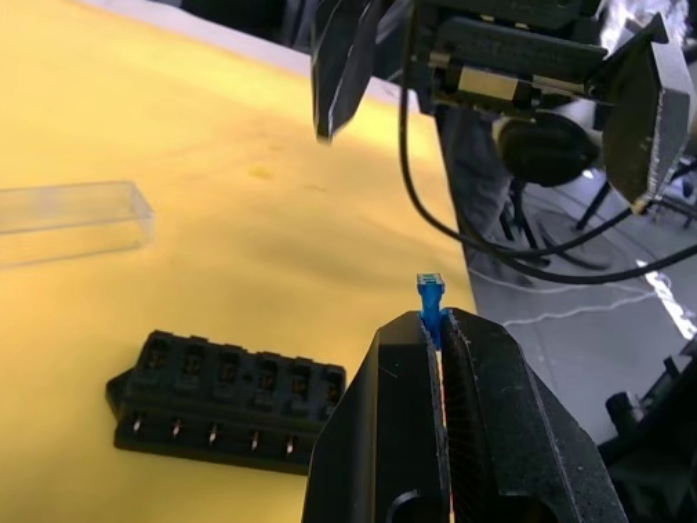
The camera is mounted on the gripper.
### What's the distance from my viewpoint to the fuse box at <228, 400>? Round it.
roughly 22 centimeters

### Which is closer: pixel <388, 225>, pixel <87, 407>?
pixel <87, 407>

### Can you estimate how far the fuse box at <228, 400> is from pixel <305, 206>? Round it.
roughly 21 centimeters

